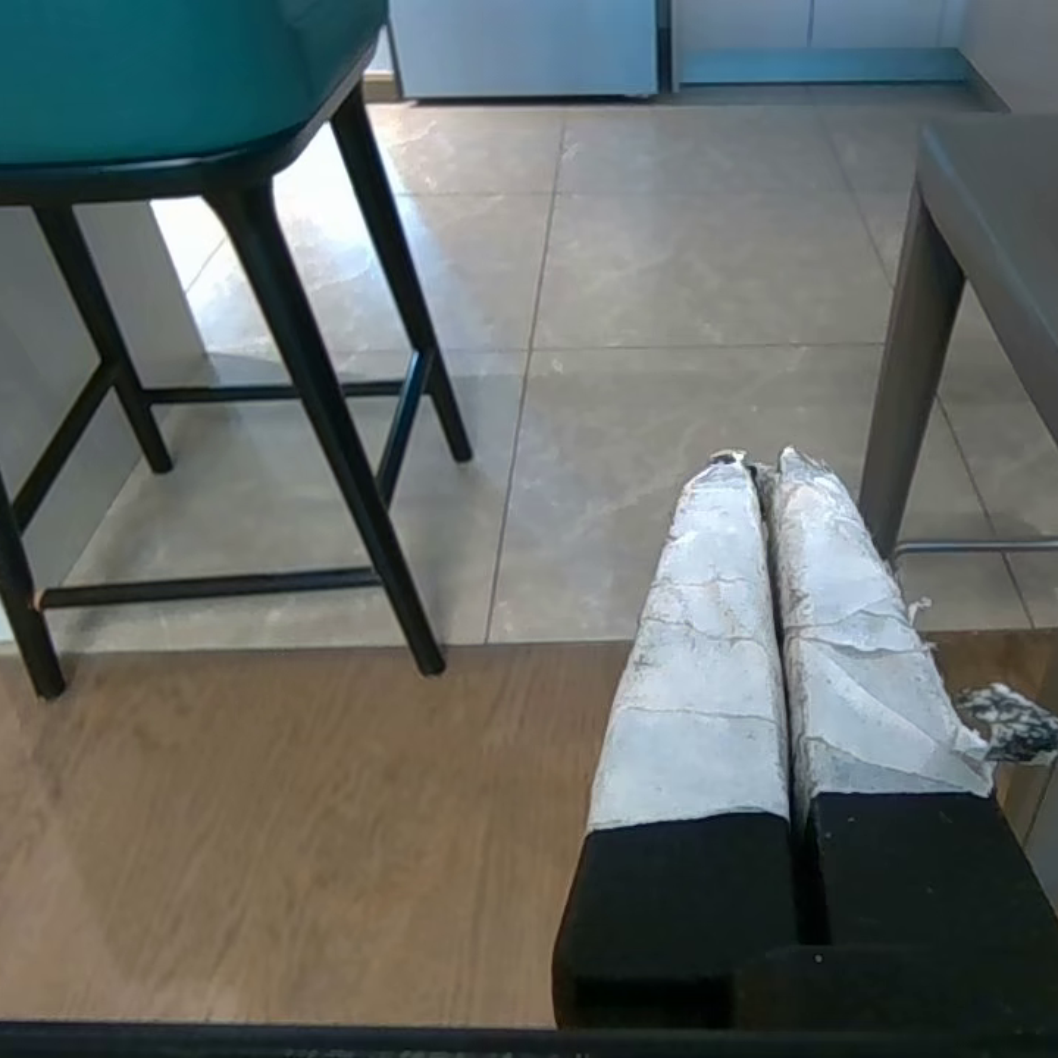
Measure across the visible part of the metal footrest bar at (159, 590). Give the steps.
Physical span ≈ 32.1 cm
Endpoints: (38, 599), (378, 575)
Span in pixels = √((378 − 38)² + (599 − 575)²) = 341 px
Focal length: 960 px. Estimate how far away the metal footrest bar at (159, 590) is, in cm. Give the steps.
Depth = focal length × physical span ÷ span in pixels = 960 × 32.1 ÷ 341 = 90.4 cm
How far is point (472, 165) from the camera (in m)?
1.972
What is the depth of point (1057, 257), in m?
0.470
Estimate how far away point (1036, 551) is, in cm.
106.0
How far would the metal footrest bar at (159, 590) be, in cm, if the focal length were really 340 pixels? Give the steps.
Depth = focal length × physical span ÷ span in pixels = 340 × 32.1 ÷ 341 = 32.0 cm
